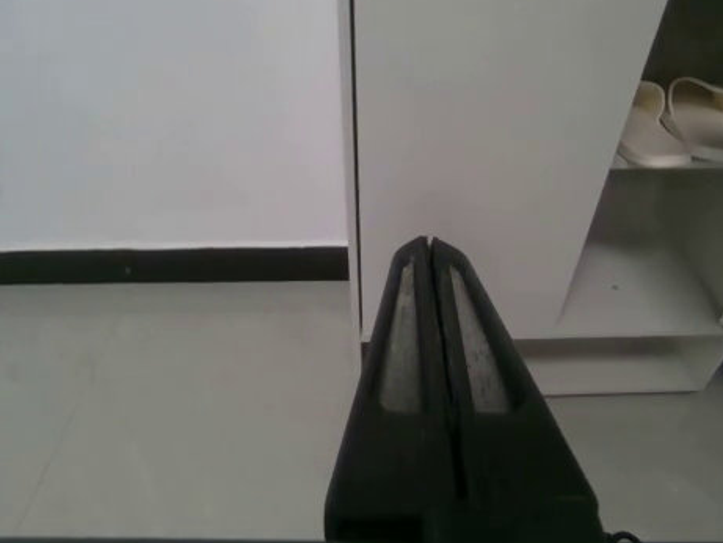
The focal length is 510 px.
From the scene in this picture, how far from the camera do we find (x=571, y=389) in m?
0.654

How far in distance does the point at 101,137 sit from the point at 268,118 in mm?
217

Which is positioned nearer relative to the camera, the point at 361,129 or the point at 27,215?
the point at 361,129

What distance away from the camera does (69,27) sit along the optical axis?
592 millimetres

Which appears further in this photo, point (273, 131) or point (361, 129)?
point (273, 131)

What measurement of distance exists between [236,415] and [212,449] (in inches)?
1.99

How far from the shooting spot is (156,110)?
65.4 cm

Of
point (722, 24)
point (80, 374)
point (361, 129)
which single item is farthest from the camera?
point (80, 374)

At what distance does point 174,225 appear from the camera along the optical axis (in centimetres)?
76.6

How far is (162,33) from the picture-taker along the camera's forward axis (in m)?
0.595

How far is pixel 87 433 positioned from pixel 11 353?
198 millimetres

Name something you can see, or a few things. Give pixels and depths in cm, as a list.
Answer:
- beige slippers [687, 123]: 51.8 cm
- grey floor [123, 399]: 68.1 cm

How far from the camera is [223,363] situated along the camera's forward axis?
0.716 meters

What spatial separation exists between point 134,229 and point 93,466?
0.328 metres

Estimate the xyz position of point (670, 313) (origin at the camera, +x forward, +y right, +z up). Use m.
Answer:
(0.597, 0.369, -0.050)

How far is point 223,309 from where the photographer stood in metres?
0.783

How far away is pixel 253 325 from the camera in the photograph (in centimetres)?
75.9

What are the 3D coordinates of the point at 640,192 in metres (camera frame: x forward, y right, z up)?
(0.730, 0.405, 0.115)
